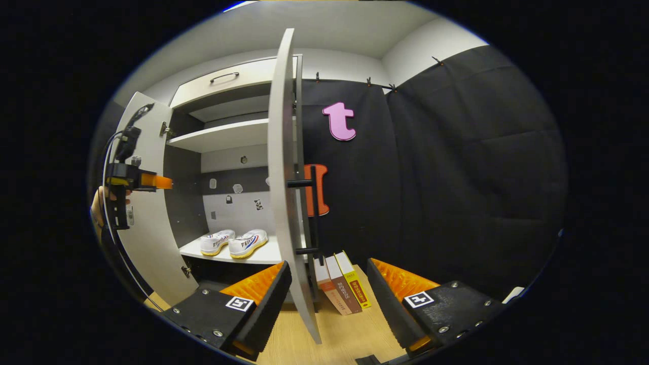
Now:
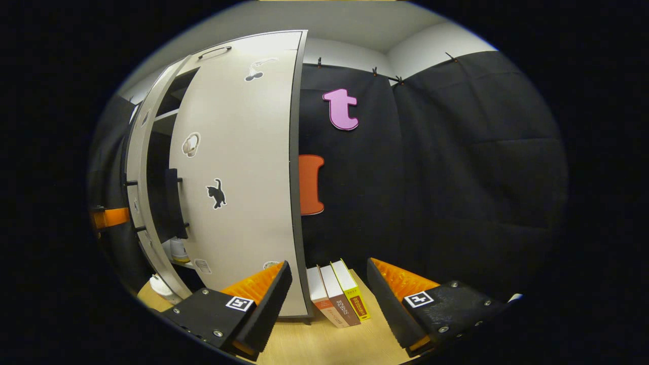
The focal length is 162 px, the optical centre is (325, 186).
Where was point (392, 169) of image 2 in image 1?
[389, 173]
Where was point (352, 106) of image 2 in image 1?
[349, 117]
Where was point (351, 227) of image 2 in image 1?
[353, 227]
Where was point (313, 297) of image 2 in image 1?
[318, 279]
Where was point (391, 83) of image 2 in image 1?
[385, 91]
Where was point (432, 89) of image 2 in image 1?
[421, 95]
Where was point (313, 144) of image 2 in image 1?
[317, 155]
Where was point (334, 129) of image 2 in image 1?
[335, 140]
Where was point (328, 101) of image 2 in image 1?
[328, 115]
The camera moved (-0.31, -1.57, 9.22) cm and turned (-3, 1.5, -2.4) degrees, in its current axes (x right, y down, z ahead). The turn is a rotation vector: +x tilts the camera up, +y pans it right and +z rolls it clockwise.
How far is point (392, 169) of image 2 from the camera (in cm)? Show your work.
Same point in image 1: (389, 173)
Lens distortion: small
Without the rotation = (389, 173) rotated by (3, -1.5, 2.4) degrees = (385, 167)
Shift in x = 385 - 392 = -7 px, too small to triangulate
Estimated depth ≈ 79.9 cm
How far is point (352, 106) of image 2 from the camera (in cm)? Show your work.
Same point in image 1: (349, 117)
Lens distortion: too large to triangulate
Estimated depth ≈ 76.0 cm
